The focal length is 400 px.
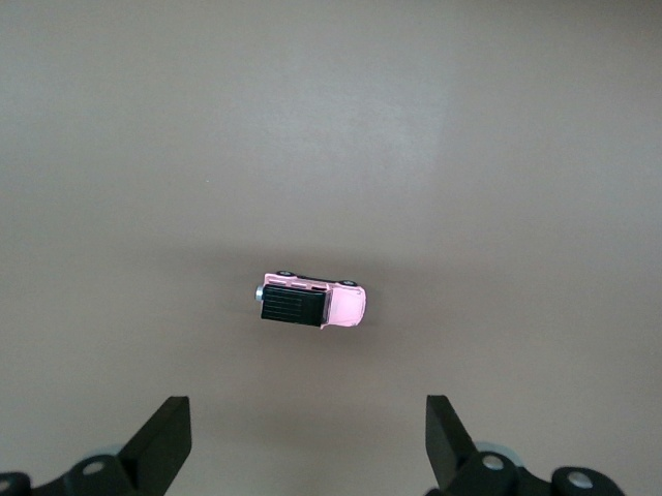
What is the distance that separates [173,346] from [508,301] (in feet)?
1.442

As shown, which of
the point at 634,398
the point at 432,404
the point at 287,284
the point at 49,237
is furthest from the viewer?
the point at 634,398

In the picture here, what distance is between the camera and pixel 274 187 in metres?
0.492

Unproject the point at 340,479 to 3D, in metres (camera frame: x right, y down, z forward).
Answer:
(0.009, 0.315, 0.551)

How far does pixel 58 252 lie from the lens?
19.81 inches

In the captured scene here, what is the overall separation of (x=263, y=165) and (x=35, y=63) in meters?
0.290

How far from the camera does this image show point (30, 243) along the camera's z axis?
1.644ft

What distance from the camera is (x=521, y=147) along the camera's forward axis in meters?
0.485

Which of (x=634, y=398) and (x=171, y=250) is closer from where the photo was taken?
(x=171, y=250)

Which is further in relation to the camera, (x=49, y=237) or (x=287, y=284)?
(x=49, y=237)

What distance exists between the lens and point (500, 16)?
1.517ft

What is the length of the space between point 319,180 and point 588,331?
402mm

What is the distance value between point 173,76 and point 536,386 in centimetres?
60.6

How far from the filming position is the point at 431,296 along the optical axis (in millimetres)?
514

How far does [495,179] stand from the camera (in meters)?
0.491

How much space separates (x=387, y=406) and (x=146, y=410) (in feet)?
1.063

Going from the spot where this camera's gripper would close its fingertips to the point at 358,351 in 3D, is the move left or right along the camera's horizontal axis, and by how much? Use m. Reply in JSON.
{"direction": "right", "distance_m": 0.042}

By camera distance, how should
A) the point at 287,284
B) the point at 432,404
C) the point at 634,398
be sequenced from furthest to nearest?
the point at 634,398 > the point at 287,284 > the point at 432,404

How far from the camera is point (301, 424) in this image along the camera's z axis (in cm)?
54.0

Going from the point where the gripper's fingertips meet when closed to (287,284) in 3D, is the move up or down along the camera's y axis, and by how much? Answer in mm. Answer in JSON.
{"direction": "up", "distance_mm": 25}

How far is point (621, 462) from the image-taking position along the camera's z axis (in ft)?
1.806

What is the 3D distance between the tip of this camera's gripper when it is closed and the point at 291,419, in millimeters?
411

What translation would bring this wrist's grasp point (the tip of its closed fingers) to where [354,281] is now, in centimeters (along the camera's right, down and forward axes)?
(3.6, -2.5, 34.5)

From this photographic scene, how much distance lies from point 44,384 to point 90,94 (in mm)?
381

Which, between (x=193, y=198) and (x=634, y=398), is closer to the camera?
(x=193, y=198)

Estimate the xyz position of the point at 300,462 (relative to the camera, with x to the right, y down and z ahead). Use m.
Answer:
(-0.046, 0.289, 0.547)

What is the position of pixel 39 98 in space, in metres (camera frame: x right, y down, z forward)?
(-0.352, -0.184, 0.475)
